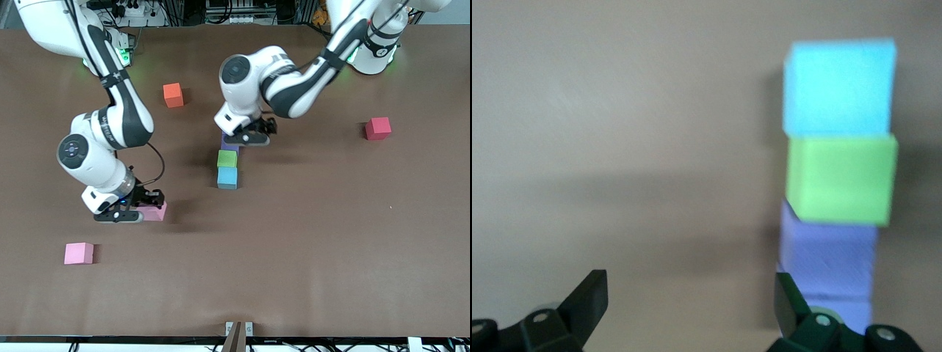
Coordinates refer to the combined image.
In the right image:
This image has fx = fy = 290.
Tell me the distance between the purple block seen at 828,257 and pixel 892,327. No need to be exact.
Roughly 11 centimeters
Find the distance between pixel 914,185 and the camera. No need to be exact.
Roughly 24 centimeters
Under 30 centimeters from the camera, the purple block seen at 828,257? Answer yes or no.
Yes
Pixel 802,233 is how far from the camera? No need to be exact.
Roughly 21 centimeters
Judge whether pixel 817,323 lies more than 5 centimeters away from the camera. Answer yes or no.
Yes
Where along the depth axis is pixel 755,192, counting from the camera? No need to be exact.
Roughly 27 centimeters
